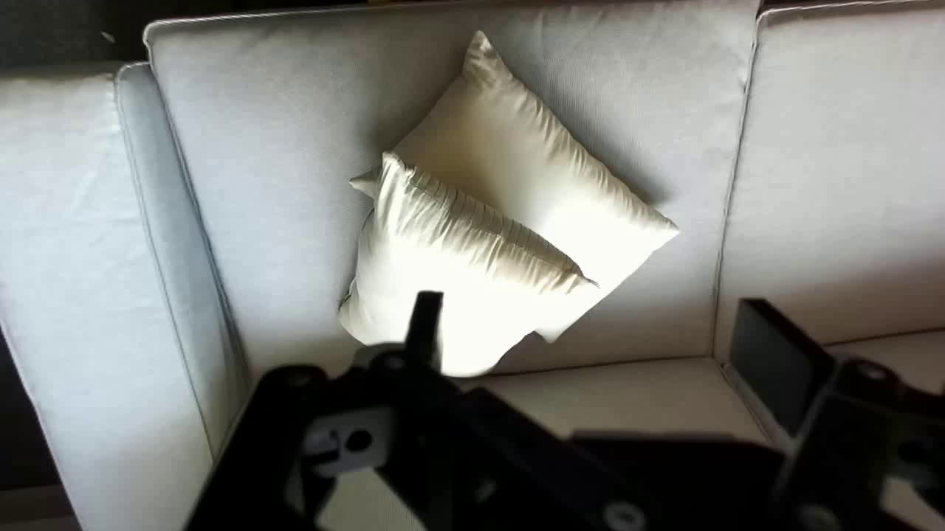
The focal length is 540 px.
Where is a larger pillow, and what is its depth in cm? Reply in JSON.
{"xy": [531, 159], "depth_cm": 70.8}
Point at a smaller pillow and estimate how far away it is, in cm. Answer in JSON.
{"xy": [444, 272], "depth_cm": 60.2}
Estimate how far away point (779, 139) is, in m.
0.884
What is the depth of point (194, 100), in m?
0.761
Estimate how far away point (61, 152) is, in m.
0.684
